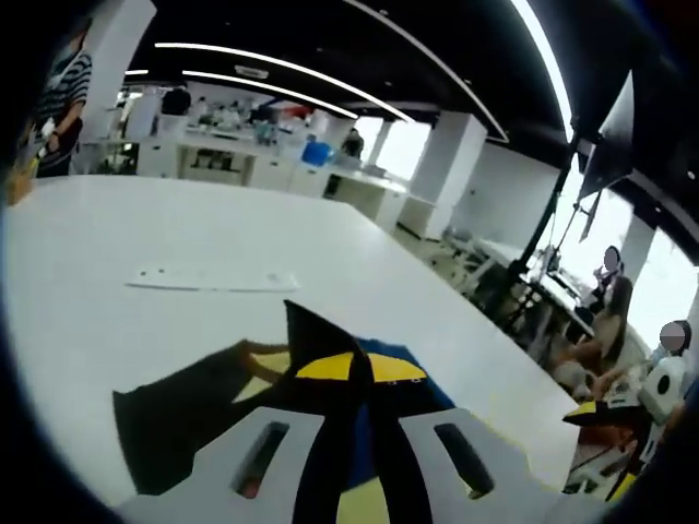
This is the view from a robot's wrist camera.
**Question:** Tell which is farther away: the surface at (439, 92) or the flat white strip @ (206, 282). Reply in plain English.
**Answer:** Comparing the surface at (439, 92) with the flat white strip @ (206, 282), the object at greater depth is the surface at (439, 92).

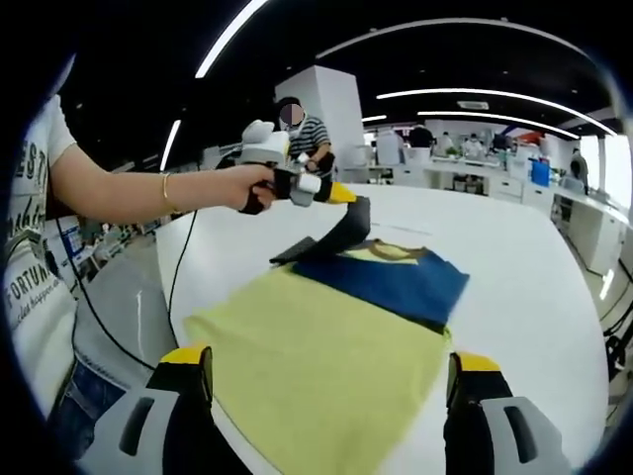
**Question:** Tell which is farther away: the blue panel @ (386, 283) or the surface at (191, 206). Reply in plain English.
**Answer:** Comparing the blue panel @ (386, 283) with the surface at (191, 206), the object at greater depth is the blue panel @ (386, 283).

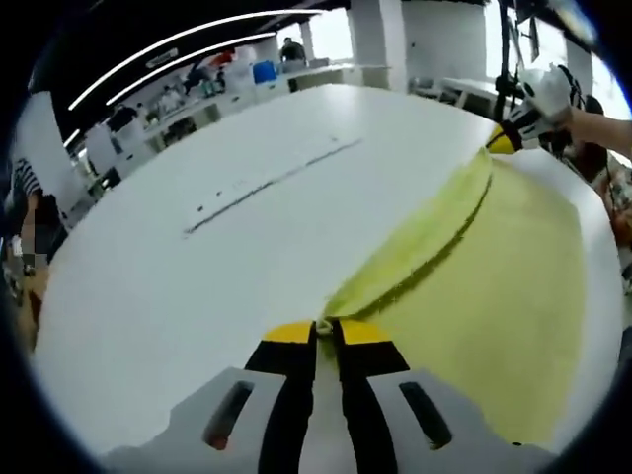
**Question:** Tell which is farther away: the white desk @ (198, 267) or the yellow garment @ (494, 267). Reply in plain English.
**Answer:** Comparing the white desk @ (198, 267) with the yellow garment @ (494, 267), the object at greater depth is the white desk.

